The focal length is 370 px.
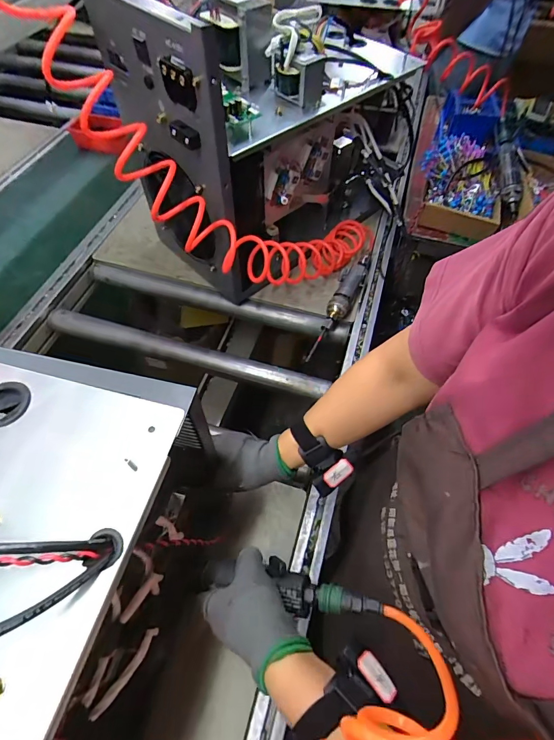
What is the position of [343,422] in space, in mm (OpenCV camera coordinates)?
(75, 59, 422)

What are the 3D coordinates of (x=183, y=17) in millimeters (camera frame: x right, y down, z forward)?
(-104, -390, 414)

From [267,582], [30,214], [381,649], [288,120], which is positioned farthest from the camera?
[30,214]

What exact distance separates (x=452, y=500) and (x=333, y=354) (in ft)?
3.249

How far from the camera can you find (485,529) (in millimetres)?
237

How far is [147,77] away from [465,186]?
27.06 inches

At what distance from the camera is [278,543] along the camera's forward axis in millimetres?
529

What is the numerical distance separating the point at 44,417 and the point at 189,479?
0.752 ft

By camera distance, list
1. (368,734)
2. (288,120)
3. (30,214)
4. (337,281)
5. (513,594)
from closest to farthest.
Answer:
(513,594) < (368,734) < (288,120) < (337,281) < (30,214)

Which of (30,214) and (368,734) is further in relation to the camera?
(30,214)

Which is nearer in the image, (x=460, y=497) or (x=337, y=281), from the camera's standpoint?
(x=460, y=497)

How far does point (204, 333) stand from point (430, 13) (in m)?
1.617

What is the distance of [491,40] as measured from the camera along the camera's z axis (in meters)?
1.154

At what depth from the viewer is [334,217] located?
2.824ft

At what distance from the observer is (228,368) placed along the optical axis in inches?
28.10

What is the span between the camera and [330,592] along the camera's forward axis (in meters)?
0.371

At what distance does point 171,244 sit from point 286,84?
401 millimetres

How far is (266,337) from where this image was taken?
120.0 centimetres

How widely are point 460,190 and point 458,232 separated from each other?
0.375 ft

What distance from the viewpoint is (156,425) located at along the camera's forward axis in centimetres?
30.4

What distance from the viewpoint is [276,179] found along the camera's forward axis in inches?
27.46

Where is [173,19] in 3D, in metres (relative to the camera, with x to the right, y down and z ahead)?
(-0.114, -0.387, 0.413)
